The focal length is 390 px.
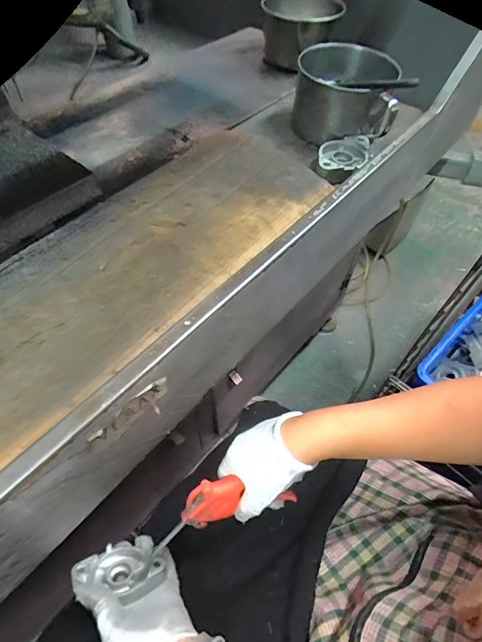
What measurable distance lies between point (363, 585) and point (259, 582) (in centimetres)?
11.7

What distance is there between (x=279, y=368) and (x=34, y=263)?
813 mm

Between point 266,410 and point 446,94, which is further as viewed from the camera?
point 266,410

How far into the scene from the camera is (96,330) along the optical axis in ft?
1.145

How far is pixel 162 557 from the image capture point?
464 mm

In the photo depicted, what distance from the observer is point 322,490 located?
1.710 feet

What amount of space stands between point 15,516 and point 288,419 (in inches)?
9.48

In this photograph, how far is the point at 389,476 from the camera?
0.506 m

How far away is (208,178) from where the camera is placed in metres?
0.462

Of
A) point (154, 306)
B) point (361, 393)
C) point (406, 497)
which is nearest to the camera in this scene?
point (154, 306)

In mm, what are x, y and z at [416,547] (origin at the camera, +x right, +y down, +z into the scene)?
(182, 235, 401)

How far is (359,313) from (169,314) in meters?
1.160

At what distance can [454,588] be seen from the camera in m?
0.341

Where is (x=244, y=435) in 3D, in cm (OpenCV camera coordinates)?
(0.3, 12.1, 40.7)

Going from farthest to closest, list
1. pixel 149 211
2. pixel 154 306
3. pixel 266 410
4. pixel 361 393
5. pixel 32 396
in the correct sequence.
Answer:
pixel 361 393
pixel 266 410
pixel 149 211
pixel 154 306
pixel 32 396

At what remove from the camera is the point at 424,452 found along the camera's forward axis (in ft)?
1.181

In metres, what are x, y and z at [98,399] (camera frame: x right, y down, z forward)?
(-0.108, 0.060, 0.295)

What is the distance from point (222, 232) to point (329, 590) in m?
0.410

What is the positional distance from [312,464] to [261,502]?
0.214 feet

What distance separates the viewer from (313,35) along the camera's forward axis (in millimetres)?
661

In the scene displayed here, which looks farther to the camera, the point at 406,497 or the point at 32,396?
the point at 406,497

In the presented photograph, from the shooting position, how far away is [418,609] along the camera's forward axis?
0.331 meters

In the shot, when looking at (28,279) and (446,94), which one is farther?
(446,94)
